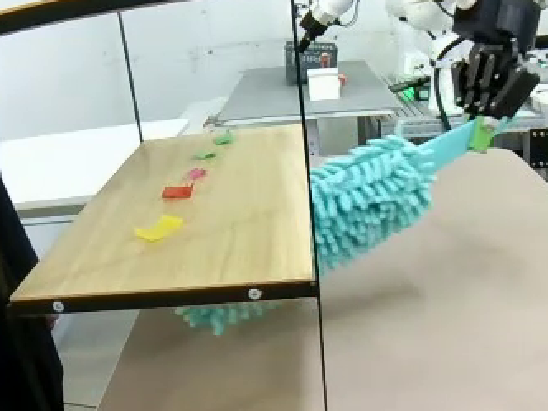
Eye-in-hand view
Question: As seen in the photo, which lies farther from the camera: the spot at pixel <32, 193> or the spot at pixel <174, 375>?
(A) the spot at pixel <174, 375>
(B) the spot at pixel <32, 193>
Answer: B

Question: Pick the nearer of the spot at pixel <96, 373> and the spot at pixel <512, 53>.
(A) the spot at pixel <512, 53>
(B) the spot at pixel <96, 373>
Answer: A

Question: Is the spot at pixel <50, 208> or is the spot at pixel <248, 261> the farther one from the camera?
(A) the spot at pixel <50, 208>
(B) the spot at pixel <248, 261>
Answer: A

